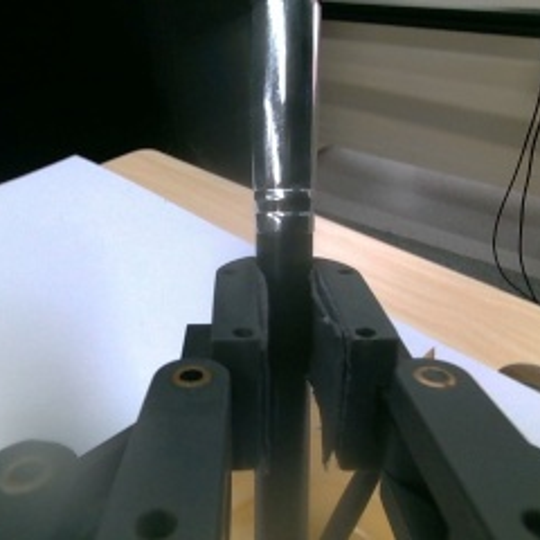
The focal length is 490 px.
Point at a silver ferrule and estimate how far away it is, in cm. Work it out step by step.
Position in the image: (277, 181)
Edges: (255, 117), (313, 117)
Size in pixels = 313 - 255 = 58 px
Physical size ≈ 1.0 cm
Distance = focal length * physical size / size in pixels = 490 * 1.0 / 58 = 8.4 cm
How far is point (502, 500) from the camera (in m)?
0.05
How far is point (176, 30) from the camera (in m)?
1.01
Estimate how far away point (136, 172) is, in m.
0.61
